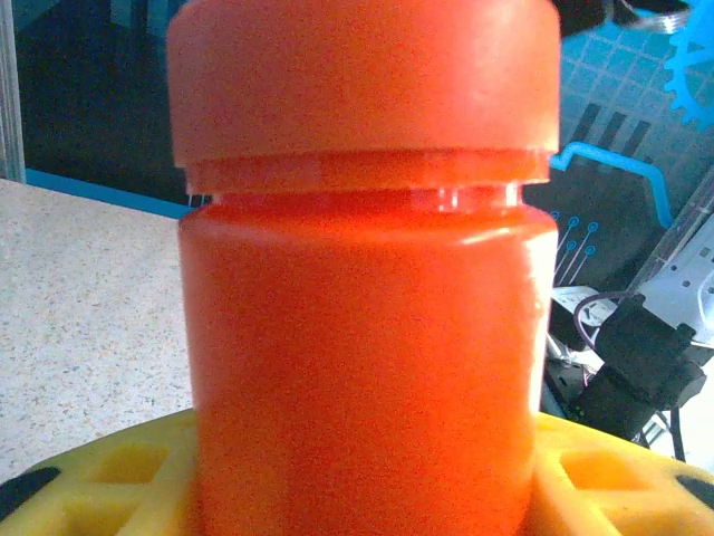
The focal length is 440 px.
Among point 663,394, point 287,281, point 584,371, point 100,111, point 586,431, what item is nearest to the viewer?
point 287,281

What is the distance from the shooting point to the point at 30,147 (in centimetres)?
60.4

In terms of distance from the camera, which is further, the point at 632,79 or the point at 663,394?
the point at 632,79

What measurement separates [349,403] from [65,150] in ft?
2.353

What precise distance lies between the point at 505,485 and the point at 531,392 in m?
0.013

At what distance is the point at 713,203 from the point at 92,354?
33.47 inches

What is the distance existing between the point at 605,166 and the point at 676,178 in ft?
0.405

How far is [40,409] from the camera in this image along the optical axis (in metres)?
0.309

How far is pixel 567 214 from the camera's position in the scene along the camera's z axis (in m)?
0.694

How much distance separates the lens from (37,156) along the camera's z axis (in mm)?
611

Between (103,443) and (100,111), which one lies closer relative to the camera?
(103,443)

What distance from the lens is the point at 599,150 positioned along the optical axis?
0.645 m

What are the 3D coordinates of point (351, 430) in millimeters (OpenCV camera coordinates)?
(-1, 19, 51)

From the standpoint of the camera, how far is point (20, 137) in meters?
0.591

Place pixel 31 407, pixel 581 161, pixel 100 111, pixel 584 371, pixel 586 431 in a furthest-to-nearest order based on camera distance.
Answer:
pixel 581 161 > pixel 100 111 > pixel 584 371 > pixel 31 407 > pixel 586 431

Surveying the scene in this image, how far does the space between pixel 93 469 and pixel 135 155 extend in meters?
0.649

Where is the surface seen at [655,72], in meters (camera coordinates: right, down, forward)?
(0.413, -0.270, 0.594)

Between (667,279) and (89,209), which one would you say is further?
(89,209)

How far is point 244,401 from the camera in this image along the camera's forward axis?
0.054m

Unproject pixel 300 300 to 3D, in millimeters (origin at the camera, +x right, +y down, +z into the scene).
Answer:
(-6, 4, 49)

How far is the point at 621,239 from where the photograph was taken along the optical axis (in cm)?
72.2

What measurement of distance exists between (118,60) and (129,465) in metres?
0.633

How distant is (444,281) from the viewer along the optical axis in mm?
48
